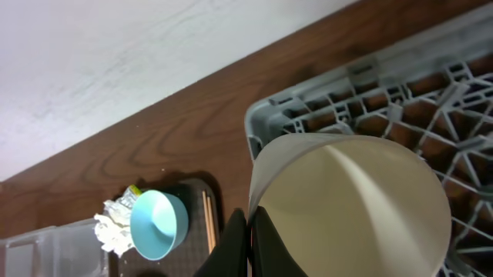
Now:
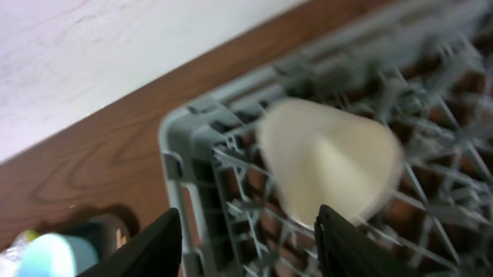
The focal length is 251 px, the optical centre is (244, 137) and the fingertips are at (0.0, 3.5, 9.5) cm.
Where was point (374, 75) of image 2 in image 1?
[440, 68]
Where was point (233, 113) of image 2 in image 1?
[304, 103]
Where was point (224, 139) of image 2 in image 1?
[292, 123]
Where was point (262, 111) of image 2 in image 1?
[327, 101]
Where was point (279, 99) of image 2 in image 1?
[345, 91]
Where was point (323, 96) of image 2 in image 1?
[387, 88]
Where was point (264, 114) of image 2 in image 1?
[330, 103]
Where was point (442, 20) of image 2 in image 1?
out of view
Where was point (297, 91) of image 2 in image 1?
[363, 84]
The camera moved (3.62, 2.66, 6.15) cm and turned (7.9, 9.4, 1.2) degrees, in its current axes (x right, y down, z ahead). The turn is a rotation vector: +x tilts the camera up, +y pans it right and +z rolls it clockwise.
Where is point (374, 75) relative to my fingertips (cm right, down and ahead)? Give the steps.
Match in image 1: (440, 68)
Lens distortion: small
With the camera's turn undone = (440, 68) rotated by (-7.9, -9.4, -1.2) degrees = (376, 106)
Parallax in y = 106 - 75 = 31 px
Pixels from centre = 106 - 137 = -31 px
Depth = (focal length × move down - pixels from centre × move ahead) / parallax = (251 × 2.66 - (-31) × 6.15) / 31 = (667.66 - (-190.65)) / 31 = 858.31 / 31 = 27.7 cm
Right of the camera ≈ 14.6 cm
Down from the camera ≈ -6.9 cm
From the fingertips = (right, down, depth) - fingertips = (14.6, -6.9, 27.7) - (0.0, 3.5, 9.5) = (14.6, -10.4, 18.2) cm
If I closed now, would that point be between the fingertips? no
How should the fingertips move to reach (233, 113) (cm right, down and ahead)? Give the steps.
Match in image 1: (304, 103)
Lens distortion: small
With the camera's turn undone = (304, 103) rotated by (-7.9, -9.4, -1.2) degrees = (261, 138)
Parallax in x = 261 - 233 = 28 px
Pixels from centre = 261 - 244 = 17 px
Depth = (focal length × move right - pixels from centre × move ahead) / parallax = (251 × 3.62 - 17 × 6.15) / 28 = (908.62 - 104.55) / 28 = 804.07 / 28 = 28.7 cm
Right of the camera = (x - centre x) × depth / focal length = (233 - 244) × 28.7 / 251 = -1.3 cm
Down from the camera = (y - centre y) × depth / focal length = (113 - 137) × 28.7 / 251 = -2.7 cm
From the fingertips = (right, down, depth) - fingertips = (-1.3, -2.7, 28.7) - (0.0, 3.5, 9.5) = (-1.3, -6.2, 19.2) cm
If I closed now, would that point be between the fingertips? no
